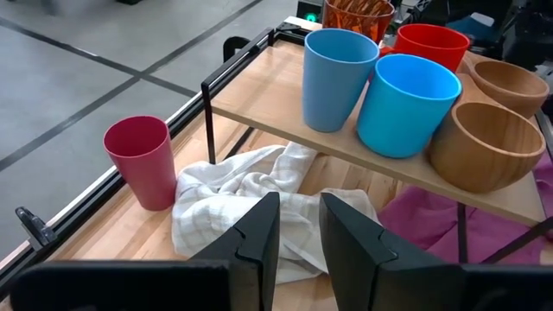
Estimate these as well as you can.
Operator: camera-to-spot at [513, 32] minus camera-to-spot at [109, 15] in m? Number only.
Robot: -2.50
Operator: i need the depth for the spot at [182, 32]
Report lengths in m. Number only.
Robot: 2.79
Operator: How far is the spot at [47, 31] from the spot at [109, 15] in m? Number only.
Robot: 0.60
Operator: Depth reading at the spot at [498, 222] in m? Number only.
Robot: 0.45
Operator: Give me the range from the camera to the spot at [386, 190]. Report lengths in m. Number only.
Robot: 0.48
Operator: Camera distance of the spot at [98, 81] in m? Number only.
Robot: 2.11
